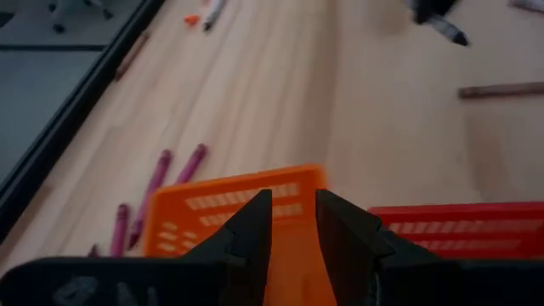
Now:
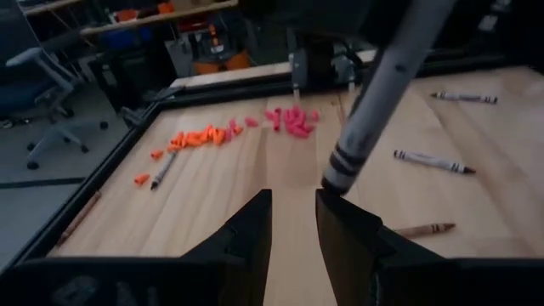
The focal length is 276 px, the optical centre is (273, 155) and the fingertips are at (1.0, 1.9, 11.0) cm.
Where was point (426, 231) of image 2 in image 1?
[541, 89]
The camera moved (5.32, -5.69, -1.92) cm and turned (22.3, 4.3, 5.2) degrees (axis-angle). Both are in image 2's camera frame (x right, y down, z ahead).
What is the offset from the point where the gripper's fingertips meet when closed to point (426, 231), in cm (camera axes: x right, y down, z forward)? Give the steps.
In image 1: (541, 89)
Lens distortion: small
Without the rotation = (541, 89) rotated by (-22.3, -4.3, -5.2) degrees = (495, 178)
Parallax in x = 495 - 426 = 69 px
Pixels from centre = 495 - 273 = 222 px
Depth = (focal length × move right - pixels from centre × move ahead) / parallax = (276 × 5.32 - 222 × (-1.92)) / 69 = (1468.32 - (-426.24)) / 69 = 1894.56 / 69 = 27.5 cm
Right of the camera = (x - centre x) × depth / focal length = (426 - 273) × 27.5 / 276 = 15.2 cm
Down from the camera = (y - centre y) × depth / focal length = (231 - 155) × 27.5 / 276 = 7.6 cm
From the fingertips = (right, down, depth) - fingertips = (15.2, 7.6, 27.5) - (1.0, 1.9, 11.0) = (14.2, 5.7, 16.5) cm
Between the fingers? no
